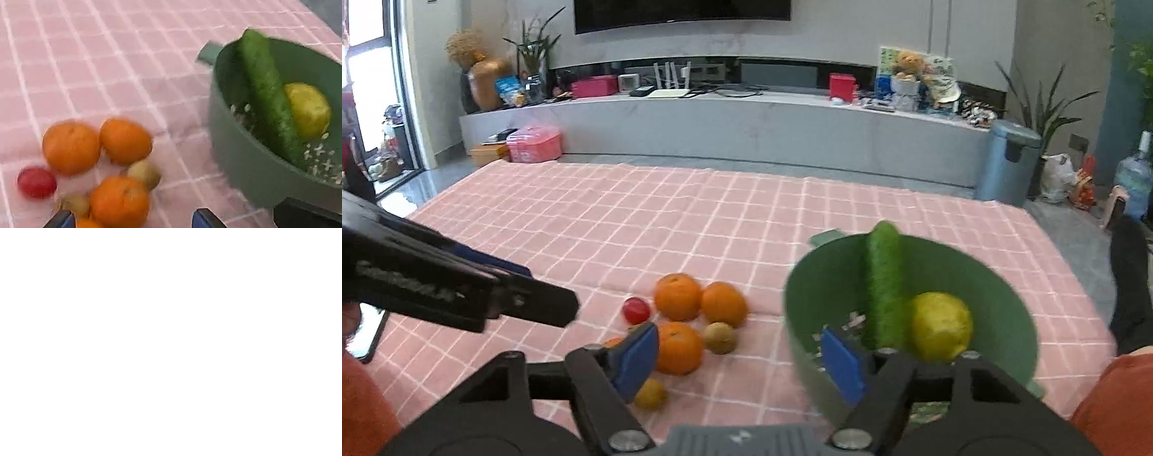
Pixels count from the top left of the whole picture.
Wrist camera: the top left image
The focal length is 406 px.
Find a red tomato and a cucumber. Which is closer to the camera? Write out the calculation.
Red tomato: at (36, 182), depth ≈ 28.9 cm
Cucumber: at (269, 91), depth ≈ 34.2 cm
Depths: 28.9 < 34.2
Closer: red tomato
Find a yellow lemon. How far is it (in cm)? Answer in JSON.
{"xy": [308, 110], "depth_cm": 35.7}
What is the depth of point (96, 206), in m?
0.275
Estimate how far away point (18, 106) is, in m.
0.369
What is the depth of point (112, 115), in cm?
38.1
